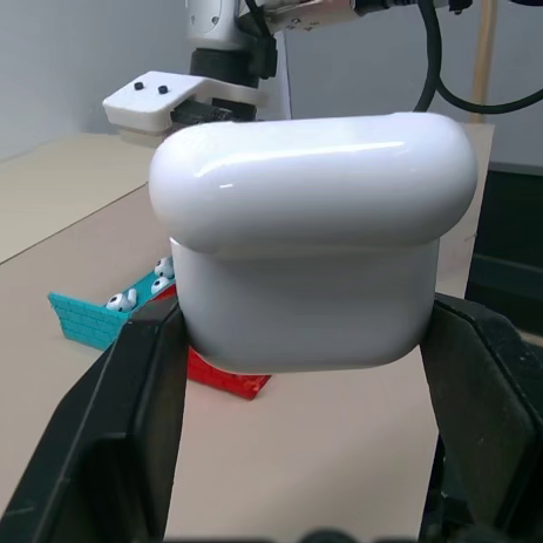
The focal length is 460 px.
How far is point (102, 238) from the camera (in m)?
0.43
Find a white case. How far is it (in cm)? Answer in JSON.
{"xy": [310, 235], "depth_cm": 7.0}
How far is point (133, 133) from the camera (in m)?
0.26
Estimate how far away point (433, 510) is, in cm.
16.5
